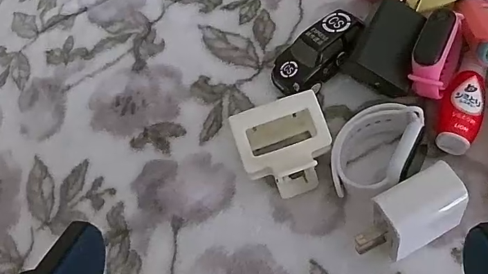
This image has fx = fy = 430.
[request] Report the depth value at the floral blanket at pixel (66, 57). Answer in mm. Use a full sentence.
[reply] The floral blanket at pixel (66, 57) lies at roughly 317 millimeters from the camera.
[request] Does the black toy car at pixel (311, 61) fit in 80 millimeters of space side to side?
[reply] Yes.
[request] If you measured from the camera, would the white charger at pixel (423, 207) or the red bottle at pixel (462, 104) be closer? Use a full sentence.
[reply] Of the white charger at pixel (423, 207) and the red bottle at pixel (462, 104), the lower depth value goes to the white charger.
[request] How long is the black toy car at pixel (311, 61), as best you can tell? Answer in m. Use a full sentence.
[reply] Judging from the image, the black toy car at pixel (311, 61) is about 0.070 meters long.
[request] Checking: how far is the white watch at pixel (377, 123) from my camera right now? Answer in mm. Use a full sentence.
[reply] The distance from the camera to the white watch at pixel (377, 123) is 249 millimeters.
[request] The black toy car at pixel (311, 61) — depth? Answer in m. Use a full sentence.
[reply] The camera is separated from the black toy car at pixel (311, 61) by 0.267 meters.
